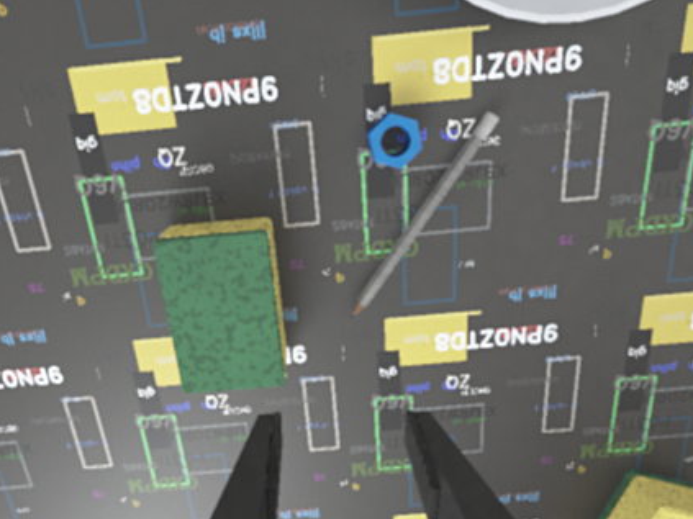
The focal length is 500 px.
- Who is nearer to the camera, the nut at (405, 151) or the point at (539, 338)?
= nut at (405, 151)
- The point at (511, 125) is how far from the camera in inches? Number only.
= 11.5
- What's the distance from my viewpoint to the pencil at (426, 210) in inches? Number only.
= 11.6
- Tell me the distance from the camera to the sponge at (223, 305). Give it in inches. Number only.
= 10.8
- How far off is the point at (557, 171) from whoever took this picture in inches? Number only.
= 11.9
